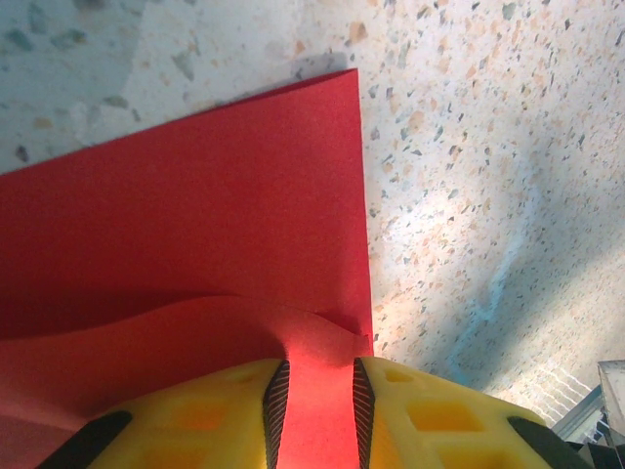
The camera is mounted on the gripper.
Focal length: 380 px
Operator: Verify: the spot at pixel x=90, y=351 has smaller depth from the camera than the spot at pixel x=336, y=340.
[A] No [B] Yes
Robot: B
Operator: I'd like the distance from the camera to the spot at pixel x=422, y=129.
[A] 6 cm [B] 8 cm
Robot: B
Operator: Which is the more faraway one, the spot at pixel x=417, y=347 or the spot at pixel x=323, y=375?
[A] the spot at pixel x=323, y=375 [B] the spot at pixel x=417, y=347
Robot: B
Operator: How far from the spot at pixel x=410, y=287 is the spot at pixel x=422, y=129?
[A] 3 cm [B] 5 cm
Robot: B
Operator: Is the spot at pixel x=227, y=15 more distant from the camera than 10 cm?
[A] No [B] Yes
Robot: A
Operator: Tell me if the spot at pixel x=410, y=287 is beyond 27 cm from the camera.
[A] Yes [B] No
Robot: B
